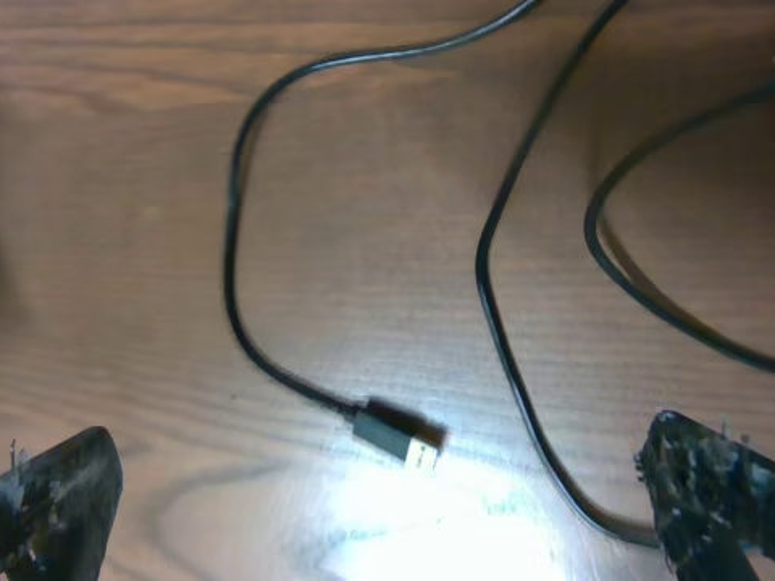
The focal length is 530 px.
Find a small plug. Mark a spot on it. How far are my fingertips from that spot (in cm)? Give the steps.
Where the fingertips would meet: at (365, 480), depth ≈ 9.5 cm
Small plug: at (391, 428), depth ≈ 23.0 cm
Forward = object depth - fingertip depth = 23.0 - 9.5 = 13.5 cm
Right of the fingertips ≈ 1.1 cm
Down from the fingertips ≈ 2.7 cm
Distance = sqrt(forward^2 + right^2 + down^2) = sqrt(13.5^2 + 1.1^2 + 2.7^2) = 13.8 cm
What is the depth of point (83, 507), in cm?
8.4
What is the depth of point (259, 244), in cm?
25.6
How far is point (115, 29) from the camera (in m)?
0.28
